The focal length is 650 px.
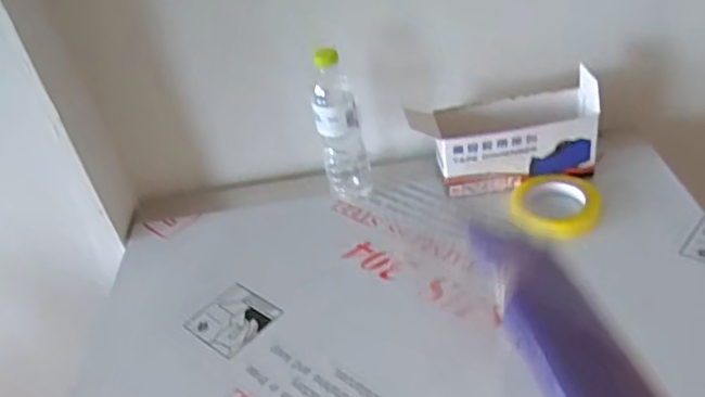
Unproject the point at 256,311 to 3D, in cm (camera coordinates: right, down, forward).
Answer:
(-11.9, 14.1, 80.6)

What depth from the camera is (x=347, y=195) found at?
0.961 m

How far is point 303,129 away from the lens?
115.0cm

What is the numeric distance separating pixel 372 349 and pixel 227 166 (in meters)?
0.497

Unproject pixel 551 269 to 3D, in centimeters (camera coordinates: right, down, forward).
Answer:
(9.8, 3.5, 31.9)

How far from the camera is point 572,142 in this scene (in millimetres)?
885

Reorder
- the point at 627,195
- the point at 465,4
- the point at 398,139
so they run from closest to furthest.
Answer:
the point at 627,195, the point at 398,139, the point at 465,4

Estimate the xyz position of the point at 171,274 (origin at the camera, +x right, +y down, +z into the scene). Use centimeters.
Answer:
(-24.3, 10.3, 87.5)

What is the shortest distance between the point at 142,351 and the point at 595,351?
1.942 ft

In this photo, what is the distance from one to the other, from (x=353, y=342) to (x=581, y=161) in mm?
411

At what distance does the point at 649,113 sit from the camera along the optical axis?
3.378ft

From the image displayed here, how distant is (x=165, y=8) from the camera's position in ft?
3.318

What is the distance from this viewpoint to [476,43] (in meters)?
1.364

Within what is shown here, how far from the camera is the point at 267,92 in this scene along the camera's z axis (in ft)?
3.689

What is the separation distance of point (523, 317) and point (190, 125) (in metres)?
0.867

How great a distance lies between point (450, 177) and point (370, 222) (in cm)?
12.8

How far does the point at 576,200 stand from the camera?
859mm

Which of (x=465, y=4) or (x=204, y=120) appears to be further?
(x=465, y=4)

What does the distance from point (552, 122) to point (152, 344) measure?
0.580 m

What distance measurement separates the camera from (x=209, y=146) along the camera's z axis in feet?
3.600

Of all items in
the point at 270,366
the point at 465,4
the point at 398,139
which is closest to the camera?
the point at 270,366

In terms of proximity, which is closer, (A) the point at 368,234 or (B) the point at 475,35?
(A) the point at 368,234

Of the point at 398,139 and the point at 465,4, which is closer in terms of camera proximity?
the point at 398,139
